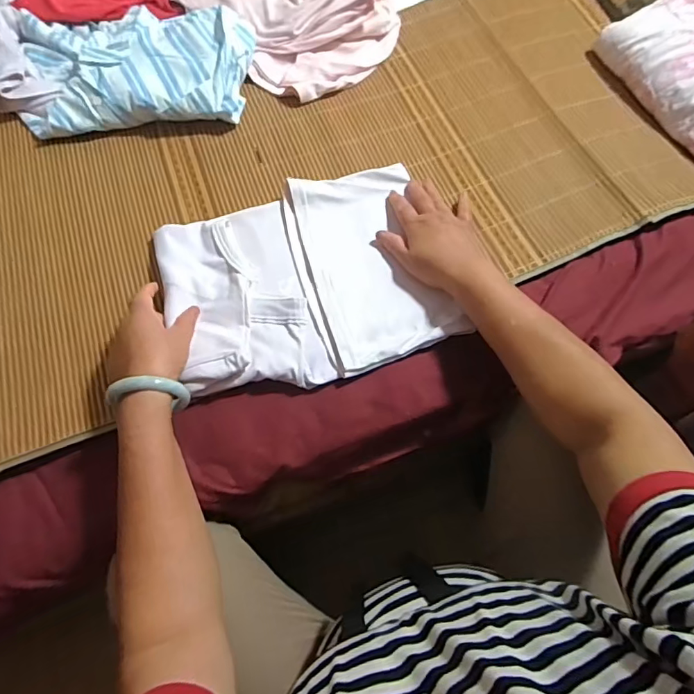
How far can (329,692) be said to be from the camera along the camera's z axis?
32.6cm

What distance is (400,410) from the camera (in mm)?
548

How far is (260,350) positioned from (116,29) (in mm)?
590

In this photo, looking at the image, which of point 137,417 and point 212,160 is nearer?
point 137,417

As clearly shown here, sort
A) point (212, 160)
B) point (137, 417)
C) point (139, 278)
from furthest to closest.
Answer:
1. point (212, 160)
2. point (139, 278)
3. point (137, 417)

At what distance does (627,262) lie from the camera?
585mm

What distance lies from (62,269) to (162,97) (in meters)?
0.27

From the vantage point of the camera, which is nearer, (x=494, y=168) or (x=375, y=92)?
(x=494, y=168)

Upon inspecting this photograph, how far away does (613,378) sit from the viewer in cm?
43.8

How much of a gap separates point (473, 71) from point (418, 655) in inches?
29.95

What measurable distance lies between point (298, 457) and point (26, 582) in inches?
11.93

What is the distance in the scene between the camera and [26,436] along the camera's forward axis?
52.8cm

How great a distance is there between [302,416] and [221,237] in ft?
0.80

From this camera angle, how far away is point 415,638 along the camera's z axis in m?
0.35

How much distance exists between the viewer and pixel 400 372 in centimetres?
55.4

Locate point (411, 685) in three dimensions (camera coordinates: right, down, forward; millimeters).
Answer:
(42, 218, 316)

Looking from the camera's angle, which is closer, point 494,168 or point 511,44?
point 494,168

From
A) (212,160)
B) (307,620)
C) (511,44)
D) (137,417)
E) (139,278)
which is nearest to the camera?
(137,417)

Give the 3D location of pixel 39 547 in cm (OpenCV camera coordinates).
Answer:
(-31.8, 20.7, 50.6)

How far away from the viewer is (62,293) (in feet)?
2.02

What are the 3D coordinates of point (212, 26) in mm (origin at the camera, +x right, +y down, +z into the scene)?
(-199, -473, 722)

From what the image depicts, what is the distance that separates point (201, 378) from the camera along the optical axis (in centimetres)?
51.7

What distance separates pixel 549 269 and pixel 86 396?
55.9 centimetres
